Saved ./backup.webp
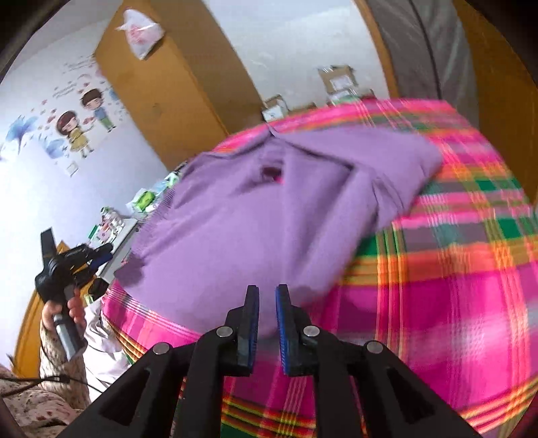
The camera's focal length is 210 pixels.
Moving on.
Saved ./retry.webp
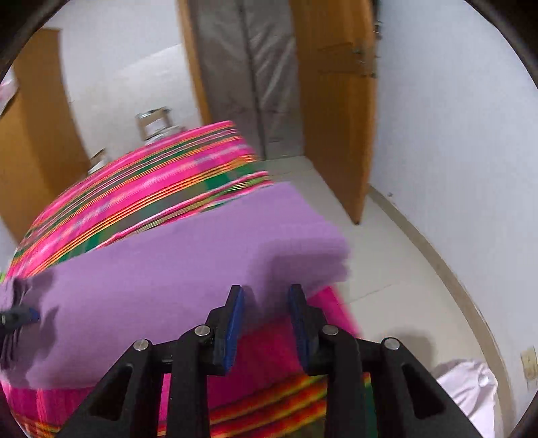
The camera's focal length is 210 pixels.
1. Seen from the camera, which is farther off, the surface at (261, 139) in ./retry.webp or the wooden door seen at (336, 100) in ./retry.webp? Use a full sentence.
Of the two, the surface at (261, 139) in ./retry.webp and the wooden door seen at (336, 100) in ./retry.webp, the farther is the surface at (261, 139) in ./retry.webp.
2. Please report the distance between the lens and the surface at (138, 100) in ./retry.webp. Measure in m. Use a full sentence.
From where the picture was taken, the surface at (138, 100) in ./retry.webp is about 0.994m away.
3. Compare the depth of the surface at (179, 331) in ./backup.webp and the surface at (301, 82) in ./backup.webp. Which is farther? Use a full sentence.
Between the surface at (179, 331) in ./backup.webp and the surface at (301, 82) in ./backup.webp, the object deeper in the scene is the surface at (301, 82) in ./backup.webp.
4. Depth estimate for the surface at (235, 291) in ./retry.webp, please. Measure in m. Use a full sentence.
The camera sees the surface at (235, 291) in ./retry.webp at a depth of 0.111m.
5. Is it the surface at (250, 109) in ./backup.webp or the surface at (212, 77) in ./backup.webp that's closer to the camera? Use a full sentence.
Looking at the surface at (250, 109) in ./backup.webp and the surface at (212, 77) in ./backup.webp, the camera sits closer to the surface at (212, 77) in ./backup.webp.
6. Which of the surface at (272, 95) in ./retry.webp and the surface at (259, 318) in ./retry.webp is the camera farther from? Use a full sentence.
In terms of distance to the camera, between the surface at (272, 95) in ./retry.webp and the surface at (259, 318) in ./retry.webp the larger belongs to the surface at (272, 95) in ./retry.webp.
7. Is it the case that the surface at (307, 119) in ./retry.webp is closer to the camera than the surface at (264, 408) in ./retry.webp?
nope
